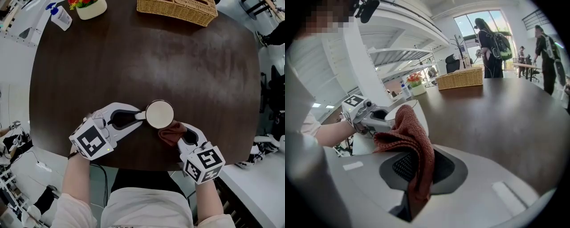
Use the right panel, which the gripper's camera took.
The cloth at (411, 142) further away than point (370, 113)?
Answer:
Nope
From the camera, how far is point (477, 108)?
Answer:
Roughly 192 mm
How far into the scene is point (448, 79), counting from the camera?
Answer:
Roughly 416 mm
